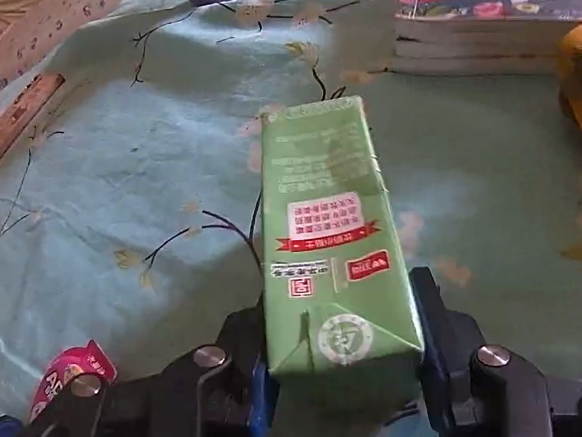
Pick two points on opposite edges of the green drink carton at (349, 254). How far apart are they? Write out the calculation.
Real size ≈ 3.1 cm
Endpoints: (264, 269), (399, 246)
Size in the image = √((399 − 264)² + (269 − 246)²) = 137 px
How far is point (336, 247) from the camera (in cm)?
9.5
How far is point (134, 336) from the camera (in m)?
0.143
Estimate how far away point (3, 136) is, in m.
0.308
